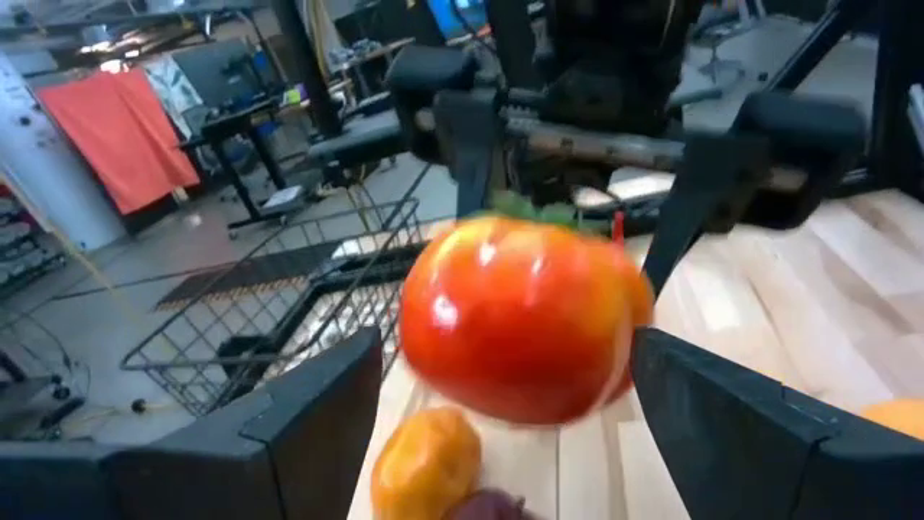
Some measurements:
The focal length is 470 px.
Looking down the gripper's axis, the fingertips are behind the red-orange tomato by 10 mm.
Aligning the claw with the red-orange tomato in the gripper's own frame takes 5 mm right and 7 mm up.
